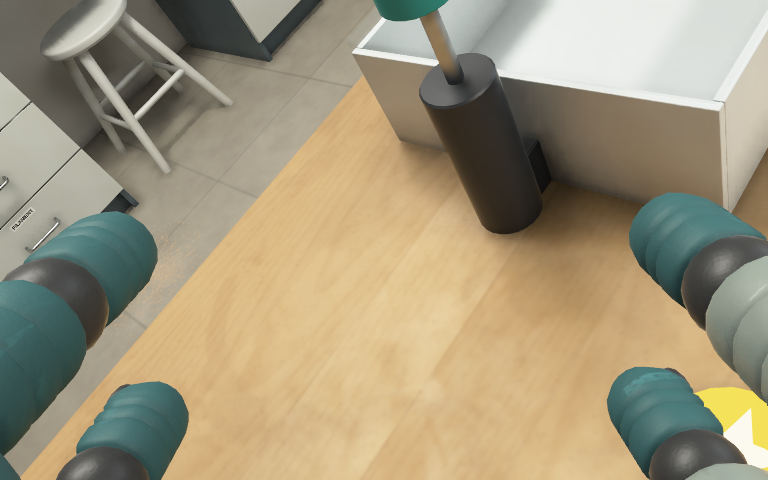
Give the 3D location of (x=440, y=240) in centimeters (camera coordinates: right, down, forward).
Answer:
(3.8, 0.0, 44.8)

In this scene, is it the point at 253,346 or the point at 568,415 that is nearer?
the point at 568,415

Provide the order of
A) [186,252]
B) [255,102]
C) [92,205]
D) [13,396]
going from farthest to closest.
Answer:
[255,102] > [92,205] > [186,252] > [13,396]

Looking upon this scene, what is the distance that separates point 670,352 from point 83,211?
1.88 metres

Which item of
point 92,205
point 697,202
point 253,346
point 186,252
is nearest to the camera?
point 697,202

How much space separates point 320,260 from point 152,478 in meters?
0.36

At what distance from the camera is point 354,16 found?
2.21 meters

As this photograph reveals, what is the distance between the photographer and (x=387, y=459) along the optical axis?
0.37m

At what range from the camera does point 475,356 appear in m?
0.39

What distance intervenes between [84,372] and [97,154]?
0.97m

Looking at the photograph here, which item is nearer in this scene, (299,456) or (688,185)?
(688,185)

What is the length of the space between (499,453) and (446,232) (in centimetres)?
15.9

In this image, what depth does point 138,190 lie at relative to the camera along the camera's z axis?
6.903 feet

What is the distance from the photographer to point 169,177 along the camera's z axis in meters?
2.08

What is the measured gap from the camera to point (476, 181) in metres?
0.39

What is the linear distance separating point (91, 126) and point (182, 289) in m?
2.17

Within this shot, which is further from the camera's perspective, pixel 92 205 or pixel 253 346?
pixel 92 205

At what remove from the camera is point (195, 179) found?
2.01 m

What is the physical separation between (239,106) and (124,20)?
1.386 feet

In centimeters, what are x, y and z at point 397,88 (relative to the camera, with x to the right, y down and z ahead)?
(1.0, -10.7, 46.5)

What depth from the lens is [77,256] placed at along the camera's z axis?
0.10 meters

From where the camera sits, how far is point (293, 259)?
1.627 ft

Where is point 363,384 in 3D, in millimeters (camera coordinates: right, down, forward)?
(-13, 89, 404)
